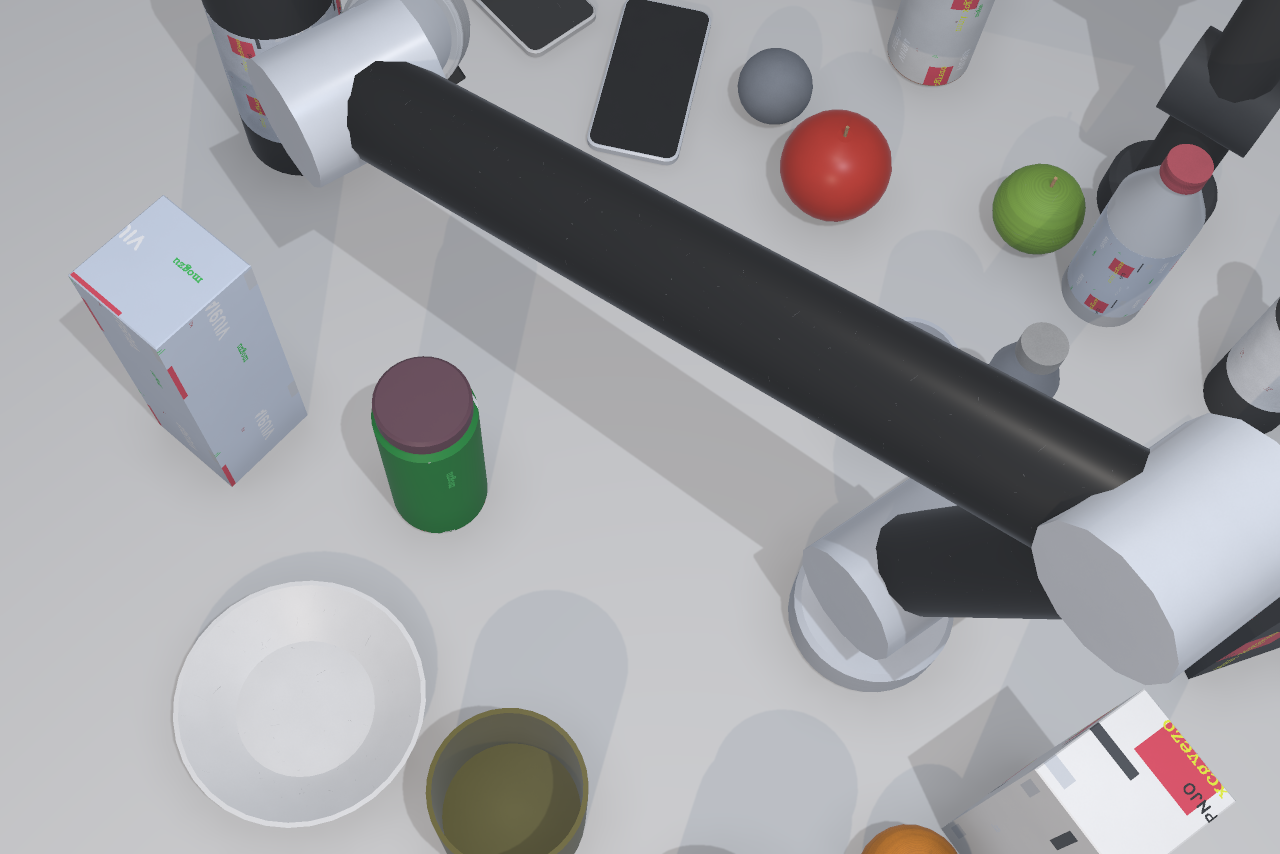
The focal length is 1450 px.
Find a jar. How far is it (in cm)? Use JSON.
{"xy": [430, 443], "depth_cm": 83.4}
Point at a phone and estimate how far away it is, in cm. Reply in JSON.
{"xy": [649, 82], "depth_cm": 111.6}
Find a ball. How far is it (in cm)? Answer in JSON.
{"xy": [775, 86], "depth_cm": 106.8}
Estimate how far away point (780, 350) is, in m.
0.65
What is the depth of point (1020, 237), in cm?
104.4
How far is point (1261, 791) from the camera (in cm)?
92.4
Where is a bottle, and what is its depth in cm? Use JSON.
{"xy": [1138, 238], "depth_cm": 95.6}
